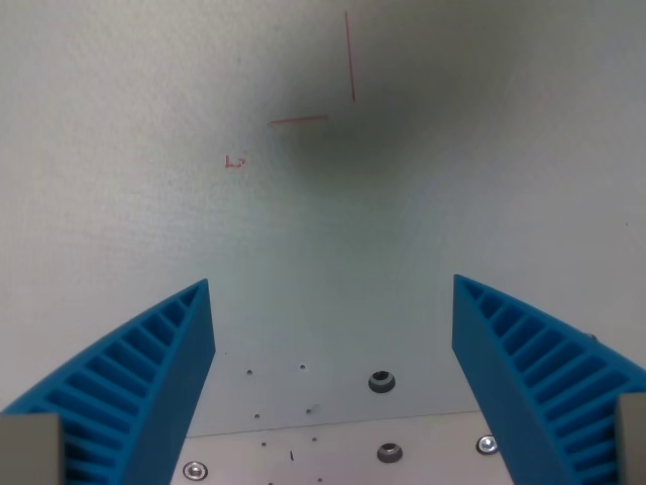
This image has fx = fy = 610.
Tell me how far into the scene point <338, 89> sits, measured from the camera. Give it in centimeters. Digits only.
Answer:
28.3
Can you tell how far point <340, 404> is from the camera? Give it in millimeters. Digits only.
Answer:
359
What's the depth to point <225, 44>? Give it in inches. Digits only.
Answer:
10.8
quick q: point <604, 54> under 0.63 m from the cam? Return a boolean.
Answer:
True
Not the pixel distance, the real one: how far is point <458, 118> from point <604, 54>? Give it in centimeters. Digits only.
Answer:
6.9
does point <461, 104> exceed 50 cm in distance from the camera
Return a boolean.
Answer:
False
